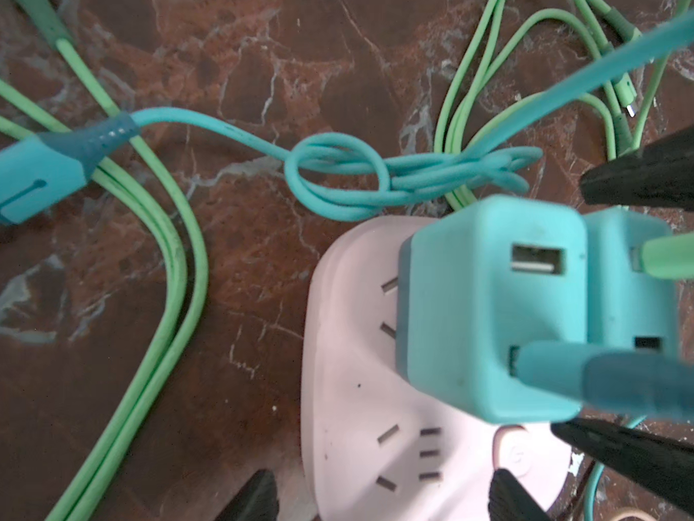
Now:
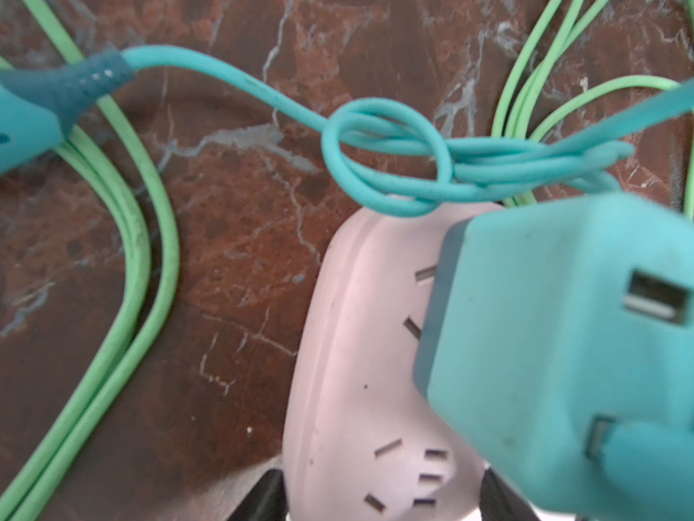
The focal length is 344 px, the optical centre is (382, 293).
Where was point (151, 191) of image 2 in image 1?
[182, 215]
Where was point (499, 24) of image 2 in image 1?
[442, 61]
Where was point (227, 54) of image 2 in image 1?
[232, 107]
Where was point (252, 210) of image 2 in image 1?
[262, 223]
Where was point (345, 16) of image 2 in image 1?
[320, 69]
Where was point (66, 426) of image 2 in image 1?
[125, 410]
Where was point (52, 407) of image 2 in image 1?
[111, 399]
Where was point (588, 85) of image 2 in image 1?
[520, 99]
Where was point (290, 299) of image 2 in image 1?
[298, 292]
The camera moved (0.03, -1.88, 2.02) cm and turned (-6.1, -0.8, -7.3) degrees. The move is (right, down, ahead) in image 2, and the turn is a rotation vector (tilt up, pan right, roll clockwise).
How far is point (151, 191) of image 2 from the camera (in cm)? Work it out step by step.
Same point in image 1: (182, 215)
Lens distortion: small
With the camera's turn undone = (182, 215) rotated by (6.1, 0.8, 7.3) degrees = (196, 151)
Disparity in x = 196 − 151 = 45 px
Pixels from centre = 196 − 382 = -186 px
Depth = (focal length × move right − pixels from centre × move ahead) ÷ disparity = (344 × 0.03 − (-186) × 2.02) ÷ 45 = (10.32 − (-375.72)) ÷ 45 = 386.04 ÷ 45 = 8.6 cm
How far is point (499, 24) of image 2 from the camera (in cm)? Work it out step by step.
Same point in image 1: (442, 61)
Lens distortion: small, but non-square pixels can throw off triangulation
Depth ≈ 11.8 cm
